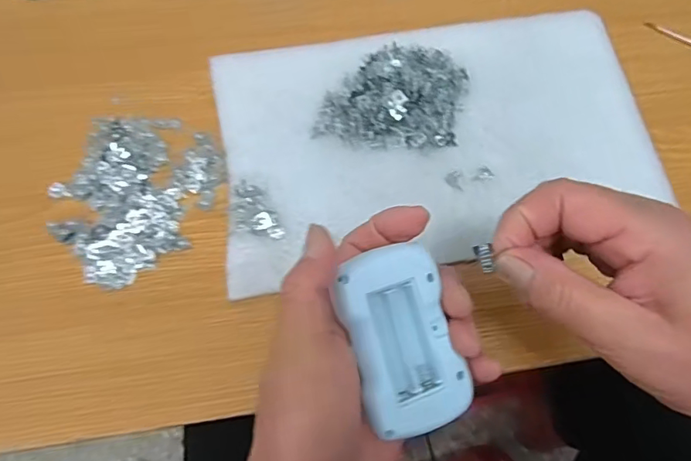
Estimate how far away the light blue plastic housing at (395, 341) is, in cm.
24.4
